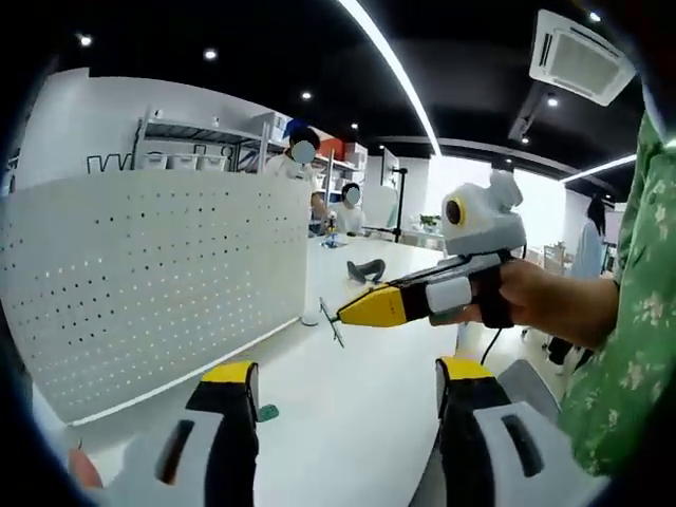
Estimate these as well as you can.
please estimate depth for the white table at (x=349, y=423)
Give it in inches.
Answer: About 11.5 in.
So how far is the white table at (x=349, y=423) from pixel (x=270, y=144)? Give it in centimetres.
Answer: They're about 294.0 cm apart.
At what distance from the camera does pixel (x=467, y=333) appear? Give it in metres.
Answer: Roughly 1.888 m from the viewpoint.
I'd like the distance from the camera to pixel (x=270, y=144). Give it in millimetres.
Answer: It's roughly 2476 mm from the lens.
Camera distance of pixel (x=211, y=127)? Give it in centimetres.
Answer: The depth is 170.2 cm.
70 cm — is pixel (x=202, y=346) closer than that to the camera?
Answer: yes
